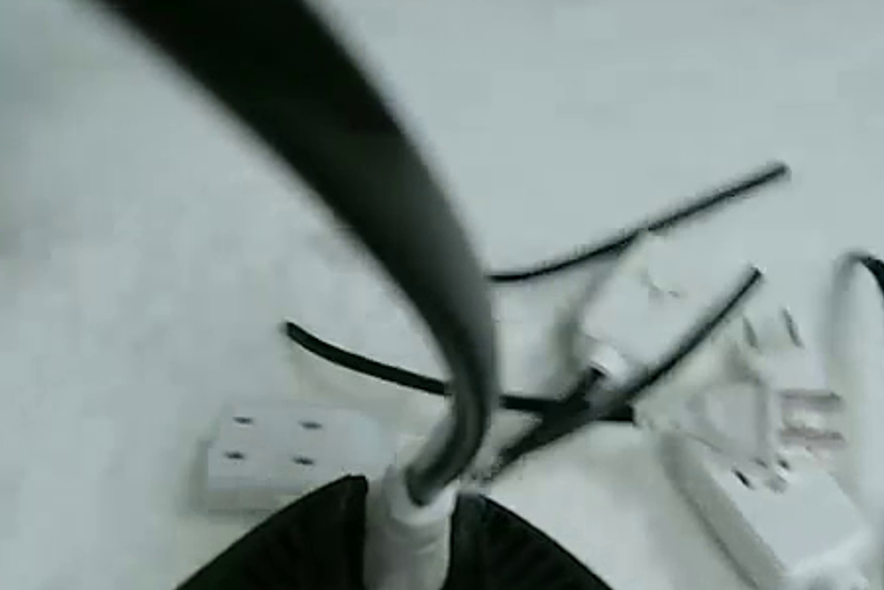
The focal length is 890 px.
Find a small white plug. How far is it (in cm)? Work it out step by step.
Position in the image: (409, 533)
Endpoints: (364, 555), (446, 566)
Apparent size = √((446 − 364)² + (566 − 555)²) = 83 px
Real size ≈ 1.2 cm
Depth = focal length × real size / apparent size = 890 × 1.2 / 83 = 12.9 cm
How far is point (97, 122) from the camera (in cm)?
39.6
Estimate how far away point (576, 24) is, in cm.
38.6
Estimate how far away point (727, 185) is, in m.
0.324
